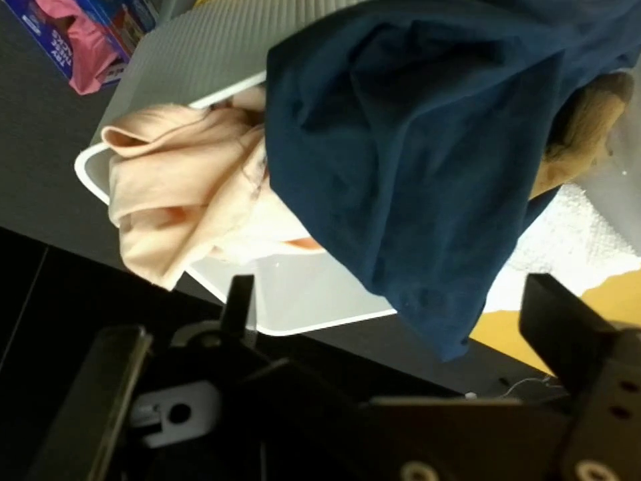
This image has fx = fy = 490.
Compared with point (233, 173), is the brown moose toy at (585, 131) farther from the camera? Answer yes or no.
Yes
How much distance separates the camera from point (598, 274)? Roughly is fine. Tell me briefly.
Around 40 centimetres.
What's the range from the camera to the white plastic basket at (298, 293)? Roughly is fine. Tell me briefly.
Estimated at 54 centimetres.
i need the depth for point (571, 61)
Roughly is fine. Tell me briefly.
About 27 centimetres from the camera.
Tell me which of point (334, 162) and point (58, 30) sits nearer to the lens. Tell me briefly.
Should be point (334, 162).
